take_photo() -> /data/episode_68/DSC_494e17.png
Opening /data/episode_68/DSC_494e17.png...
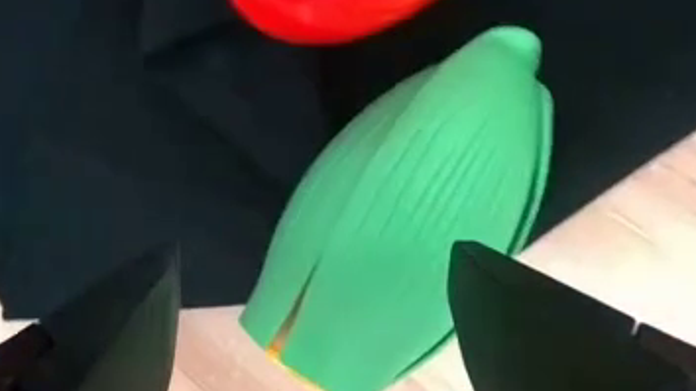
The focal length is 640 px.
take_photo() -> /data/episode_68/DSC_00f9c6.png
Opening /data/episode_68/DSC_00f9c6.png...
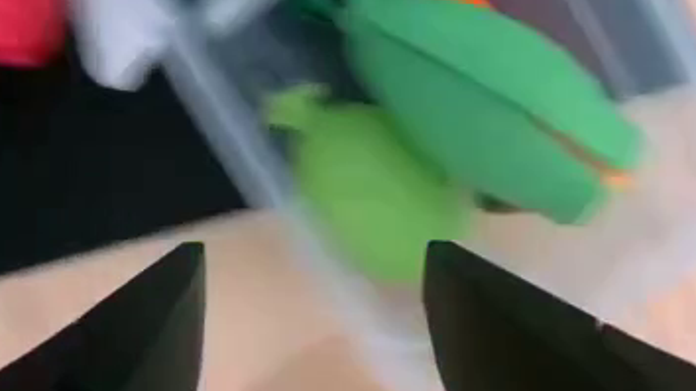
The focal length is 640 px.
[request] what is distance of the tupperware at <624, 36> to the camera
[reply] Approx. 20.3 centimetres
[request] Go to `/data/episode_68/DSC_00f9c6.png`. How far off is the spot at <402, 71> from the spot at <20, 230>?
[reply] Approx. 14.9 centimetres
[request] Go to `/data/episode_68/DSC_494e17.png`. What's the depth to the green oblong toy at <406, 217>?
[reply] Approx. 12.9 centimetres
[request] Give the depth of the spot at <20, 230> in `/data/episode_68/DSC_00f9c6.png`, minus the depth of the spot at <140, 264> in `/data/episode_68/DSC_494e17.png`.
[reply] 13.0 centimetres
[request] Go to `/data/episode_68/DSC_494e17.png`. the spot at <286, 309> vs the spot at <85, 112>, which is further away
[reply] The spot at <85, 112>
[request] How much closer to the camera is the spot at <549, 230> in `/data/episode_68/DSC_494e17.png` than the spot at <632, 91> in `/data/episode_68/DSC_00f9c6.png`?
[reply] 4.6 centimetres
